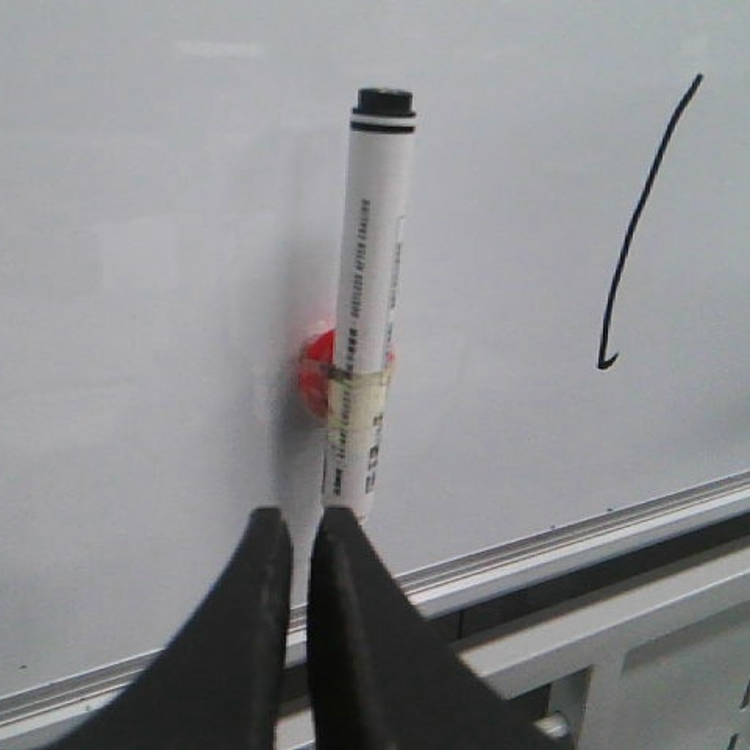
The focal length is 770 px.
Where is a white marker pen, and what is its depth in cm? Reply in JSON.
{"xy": [382, 144], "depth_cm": 17.3}
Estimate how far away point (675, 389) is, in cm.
30.1
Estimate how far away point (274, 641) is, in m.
0.08
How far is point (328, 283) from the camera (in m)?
0.21
